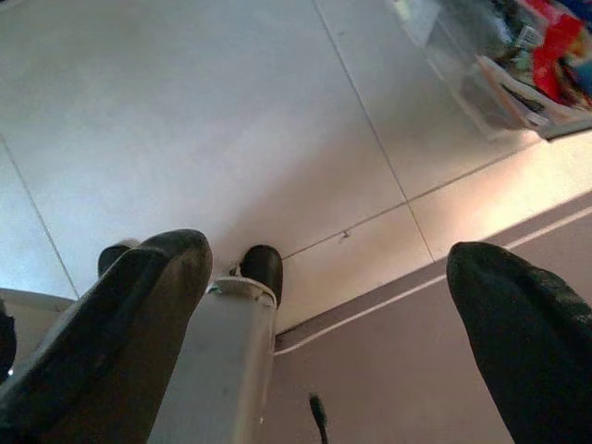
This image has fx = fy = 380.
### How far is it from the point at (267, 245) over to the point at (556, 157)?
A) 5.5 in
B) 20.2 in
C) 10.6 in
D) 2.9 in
B

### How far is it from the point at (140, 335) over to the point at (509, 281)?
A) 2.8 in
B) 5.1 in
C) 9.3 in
A

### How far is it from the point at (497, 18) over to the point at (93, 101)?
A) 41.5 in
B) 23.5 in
B

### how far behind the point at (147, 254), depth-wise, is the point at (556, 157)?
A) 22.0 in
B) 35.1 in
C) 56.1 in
A

